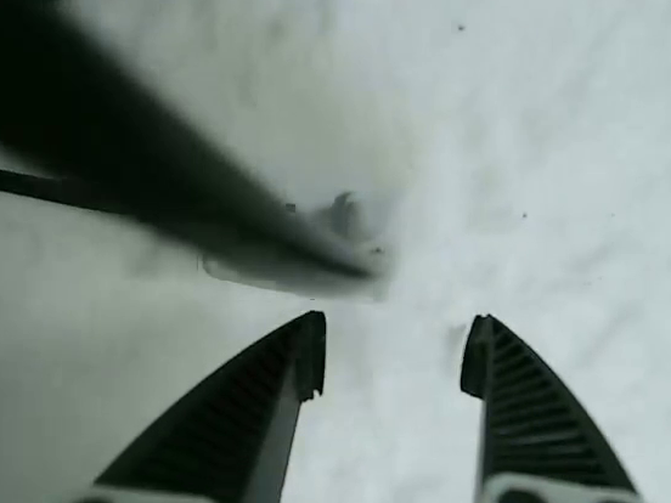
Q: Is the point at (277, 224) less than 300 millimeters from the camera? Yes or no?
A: Yes
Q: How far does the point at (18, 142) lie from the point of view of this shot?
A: ~152 millimeters
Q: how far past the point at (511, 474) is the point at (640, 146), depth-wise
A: ~69 millimeters
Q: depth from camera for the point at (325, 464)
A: ~163 millimeters
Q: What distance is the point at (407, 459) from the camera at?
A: ~163 millimeters
